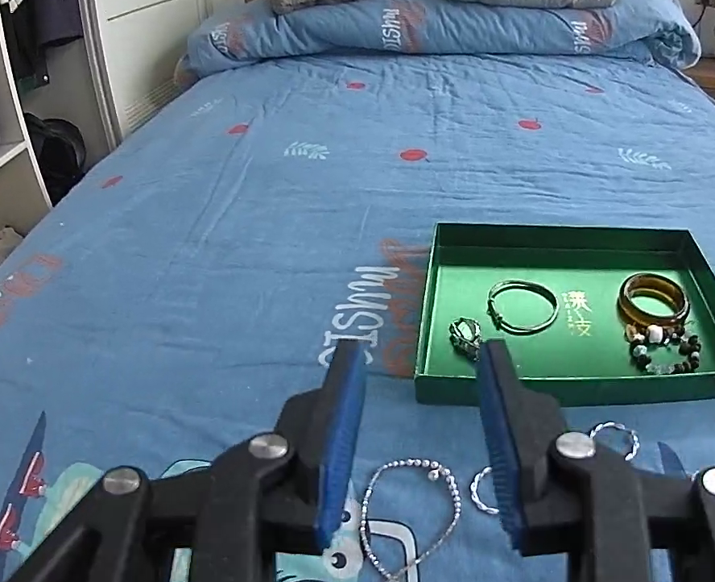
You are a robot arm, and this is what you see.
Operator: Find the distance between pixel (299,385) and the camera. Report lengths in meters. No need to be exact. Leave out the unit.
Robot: 0.42
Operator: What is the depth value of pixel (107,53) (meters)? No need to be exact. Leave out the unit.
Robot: 1.27
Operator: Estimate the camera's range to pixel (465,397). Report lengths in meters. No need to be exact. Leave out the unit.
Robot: 0.38
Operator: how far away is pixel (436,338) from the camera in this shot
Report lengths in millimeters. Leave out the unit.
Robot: 442
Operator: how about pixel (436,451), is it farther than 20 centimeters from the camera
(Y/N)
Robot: Y
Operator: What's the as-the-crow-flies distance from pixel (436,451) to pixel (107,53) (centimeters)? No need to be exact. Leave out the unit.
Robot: 150
